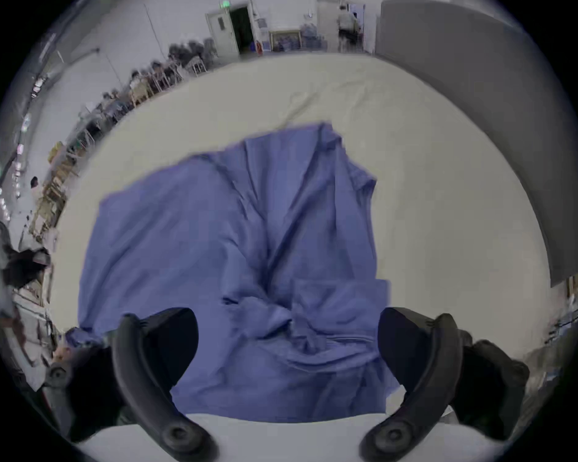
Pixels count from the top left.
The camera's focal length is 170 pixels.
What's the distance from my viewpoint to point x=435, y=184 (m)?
0.202m.
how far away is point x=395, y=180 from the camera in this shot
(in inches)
8.3in.
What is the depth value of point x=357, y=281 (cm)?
16.1cm.
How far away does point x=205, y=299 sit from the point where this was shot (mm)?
171mm.
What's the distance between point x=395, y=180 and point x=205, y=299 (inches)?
11.3in.
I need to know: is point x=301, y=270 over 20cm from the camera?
No.
